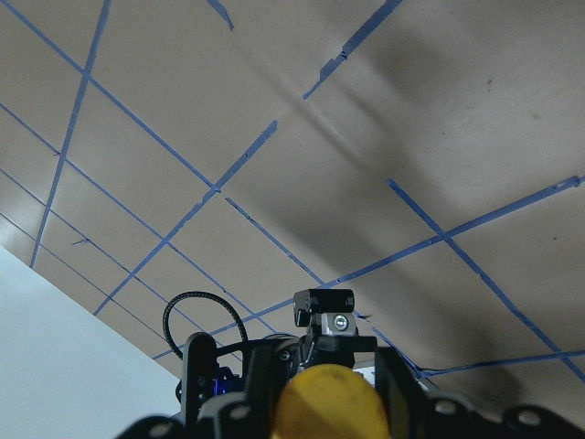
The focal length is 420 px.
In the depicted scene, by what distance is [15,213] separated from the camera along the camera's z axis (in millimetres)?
1065

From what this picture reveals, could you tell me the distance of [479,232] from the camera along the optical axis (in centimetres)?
49.5

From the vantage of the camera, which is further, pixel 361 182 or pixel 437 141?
pixel 361 182

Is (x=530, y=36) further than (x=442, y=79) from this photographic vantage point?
No

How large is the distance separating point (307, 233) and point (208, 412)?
508mm

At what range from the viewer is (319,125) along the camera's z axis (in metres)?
0.488

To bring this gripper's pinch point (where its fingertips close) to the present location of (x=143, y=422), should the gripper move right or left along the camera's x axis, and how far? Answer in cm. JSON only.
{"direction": "left", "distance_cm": 4.9}

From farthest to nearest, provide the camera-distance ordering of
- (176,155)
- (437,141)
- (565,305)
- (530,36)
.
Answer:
(176,155) > (565,305) > (437,141) > (530,36)

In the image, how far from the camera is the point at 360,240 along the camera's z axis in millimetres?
591

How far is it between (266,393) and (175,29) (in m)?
0.464

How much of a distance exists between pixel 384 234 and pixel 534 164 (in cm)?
20.5

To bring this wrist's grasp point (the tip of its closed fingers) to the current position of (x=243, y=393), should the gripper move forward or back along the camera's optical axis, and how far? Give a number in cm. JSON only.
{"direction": "back", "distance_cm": 3.3}

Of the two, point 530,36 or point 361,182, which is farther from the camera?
point 361,182

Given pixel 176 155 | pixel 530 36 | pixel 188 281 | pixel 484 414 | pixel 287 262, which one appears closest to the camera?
pixel 530 36

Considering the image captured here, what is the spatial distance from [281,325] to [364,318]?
0.208 meters

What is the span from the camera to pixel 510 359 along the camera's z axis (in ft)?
2.056

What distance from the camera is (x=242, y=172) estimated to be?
1.963ft

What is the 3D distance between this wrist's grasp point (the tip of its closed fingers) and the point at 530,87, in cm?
33.1

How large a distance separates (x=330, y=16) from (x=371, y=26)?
0.041 metres

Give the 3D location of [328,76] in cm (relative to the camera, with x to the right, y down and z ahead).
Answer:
(3.2, -14.7, 44.1)

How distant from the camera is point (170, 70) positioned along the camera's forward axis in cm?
52.8

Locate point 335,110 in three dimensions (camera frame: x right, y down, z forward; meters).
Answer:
(0.041, -0.117, 0.466)

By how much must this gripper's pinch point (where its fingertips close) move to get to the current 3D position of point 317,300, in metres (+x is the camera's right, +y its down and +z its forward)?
(0.001, -0.008, 0.101)

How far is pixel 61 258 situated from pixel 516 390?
3.627 feet

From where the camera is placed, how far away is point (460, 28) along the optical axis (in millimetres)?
359

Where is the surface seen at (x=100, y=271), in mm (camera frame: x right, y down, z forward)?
(-507, 140, 1084)

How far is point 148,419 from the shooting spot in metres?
0.106
